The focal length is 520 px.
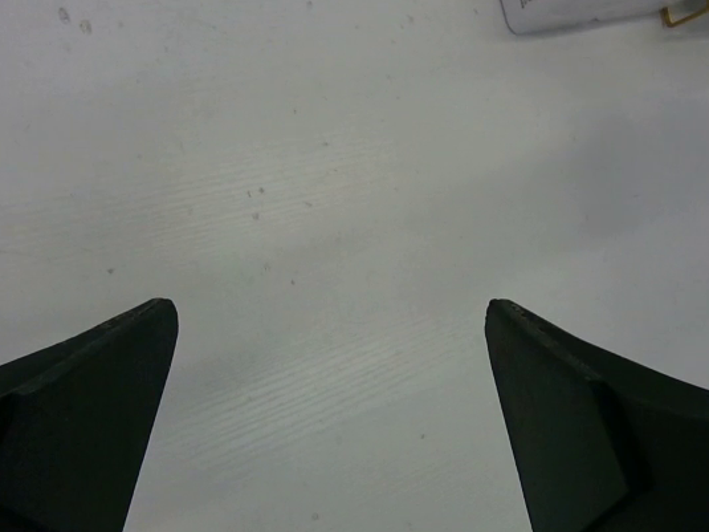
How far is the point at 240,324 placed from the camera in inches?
11.87

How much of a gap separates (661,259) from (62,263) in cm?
46.4

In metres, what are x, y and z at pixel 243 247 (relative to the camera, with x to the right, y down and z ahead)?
(-0.065, -0.011, 0.303)

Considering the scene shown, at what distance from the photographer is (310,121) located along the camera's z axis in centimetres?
32.2

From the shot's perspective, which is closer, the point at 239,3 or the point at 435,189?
the point at 239,3

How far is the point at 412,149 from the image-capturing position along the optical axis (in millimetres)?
353

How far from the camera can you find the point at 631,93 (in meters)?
0.45

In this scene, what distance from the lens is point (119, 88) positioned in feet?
0.91

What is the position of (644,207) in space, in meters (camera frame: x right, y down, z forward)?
(0.253, -0.051, 0.449)

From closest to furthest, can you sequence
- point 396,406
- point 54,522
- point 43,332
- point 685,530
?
point 685,530
point 54,522
point 43,332
point 396,406

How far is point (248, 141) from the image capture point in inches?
12.04

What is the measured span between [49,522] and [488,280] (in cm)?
32.6

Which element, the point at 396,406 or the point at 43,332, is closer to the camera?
the point at 43,332

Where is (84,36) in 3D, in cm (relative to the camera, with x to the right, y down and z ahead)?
(-14.5, -12.3, 27.0)

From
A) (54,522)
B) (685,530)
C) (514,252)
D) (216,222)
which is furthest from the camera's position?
(514,252)

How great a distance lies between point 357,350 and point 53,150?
20.6cm

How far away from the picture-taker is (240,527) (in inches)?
11.76

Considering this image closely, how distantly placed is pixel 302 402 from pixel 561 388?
23.6 centimetres

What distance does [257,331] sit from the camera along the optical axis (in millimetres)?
305

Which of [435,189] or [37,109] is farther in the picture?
[435,189]

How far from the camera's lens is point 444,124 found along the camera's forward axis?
364 mm

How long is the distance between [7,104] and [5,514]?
24.7cm

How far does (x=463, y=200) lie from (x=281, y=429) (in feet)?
0.65
